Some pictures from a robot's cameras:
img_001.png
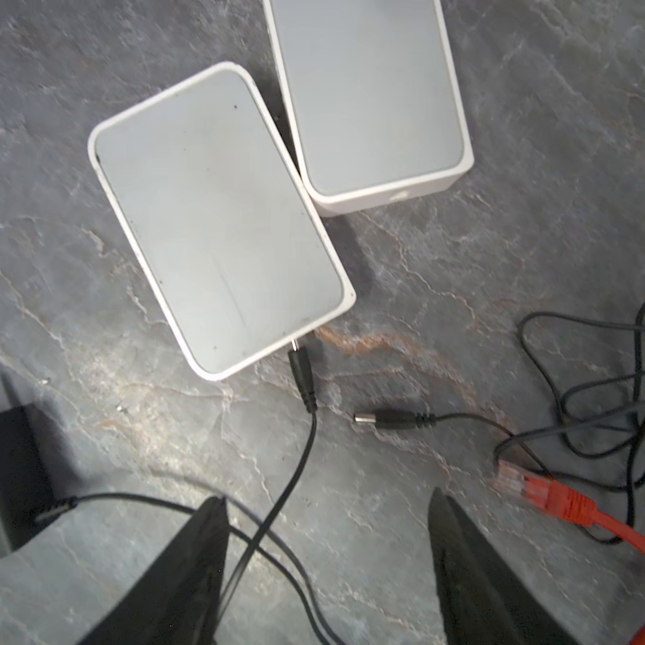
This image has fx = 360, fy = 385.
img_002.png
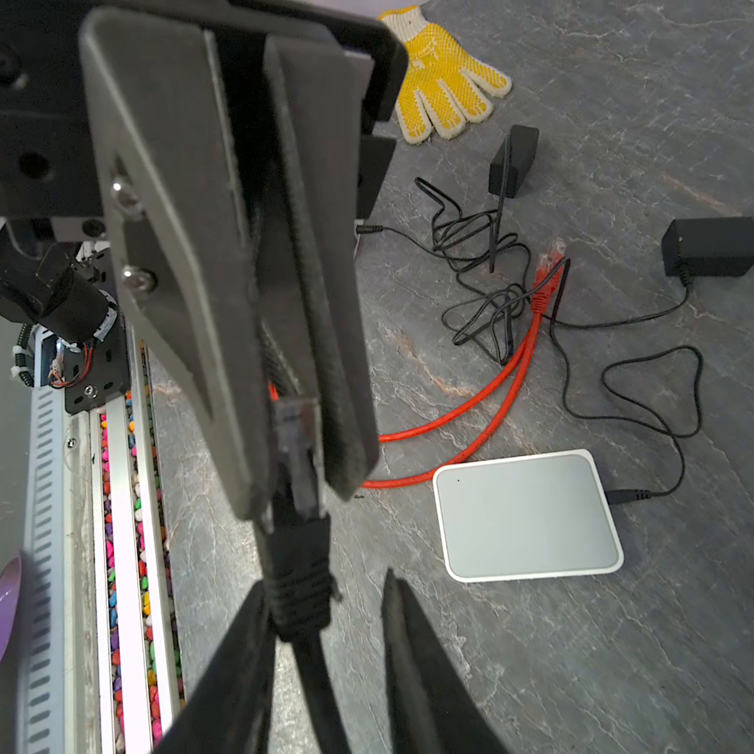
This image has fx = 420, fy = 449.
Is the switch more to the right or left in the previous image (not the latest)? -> left
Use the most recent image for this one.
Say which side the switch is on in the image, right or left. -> right
